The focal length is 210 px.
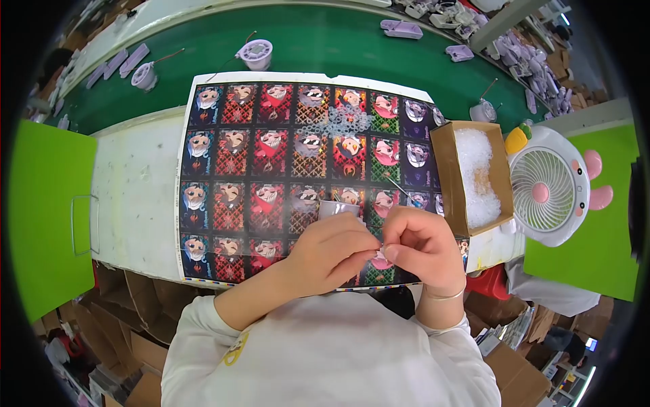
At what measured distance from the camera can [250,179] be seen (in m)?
0.322

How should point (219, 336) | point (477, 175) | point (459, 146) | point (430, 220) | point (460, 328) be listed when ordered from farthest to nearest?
point (477, 175), point (459, 146), point (460, 328), point (219, 336), point (430, 220)

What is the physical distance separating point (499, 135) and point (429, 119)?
0.170 m

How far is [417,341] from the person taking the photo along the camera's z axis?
21.8cm

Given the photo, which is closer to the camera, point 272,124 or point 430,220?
point 430,220

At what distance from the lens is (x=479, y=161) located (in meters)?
0.358

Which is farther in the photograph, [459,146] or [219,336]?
[459,146]

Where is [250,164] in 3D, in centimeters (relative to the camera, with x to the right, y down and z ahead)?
(-12.7, -7.3, 32.2)

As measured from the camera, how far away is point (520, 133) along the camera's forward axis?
0.853ft

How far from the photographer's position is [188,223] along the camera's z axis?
0.306 meters

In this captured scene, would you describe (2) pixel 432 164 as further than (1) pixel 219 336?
Yes

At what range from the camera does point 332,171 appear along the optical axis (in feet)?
1.111

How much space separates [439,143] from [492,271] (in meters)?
0.823

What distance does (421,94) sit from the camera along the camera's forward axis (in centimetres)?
34.4

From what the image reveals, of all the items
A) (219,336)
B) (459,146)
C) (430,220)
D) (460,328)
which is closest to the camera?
(430,220)

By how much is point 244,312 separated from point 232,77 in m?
0.395

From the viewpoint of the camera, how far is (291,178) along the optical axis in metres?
0.333

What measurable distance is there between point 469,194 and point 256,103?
0.429 metres

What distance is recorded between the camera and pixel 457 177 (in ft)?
0.989

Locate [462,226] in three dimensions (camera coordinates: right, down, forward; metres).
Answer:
(0.241, 0.033, 0.315)

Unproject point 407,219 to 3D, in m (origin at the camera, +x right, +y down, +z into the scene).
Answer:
(0.079, 0.011, 0.195)

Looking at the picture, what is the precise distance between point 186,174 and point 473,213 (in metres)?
0.528

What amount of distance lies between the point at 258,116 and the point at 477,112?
0.480 metres
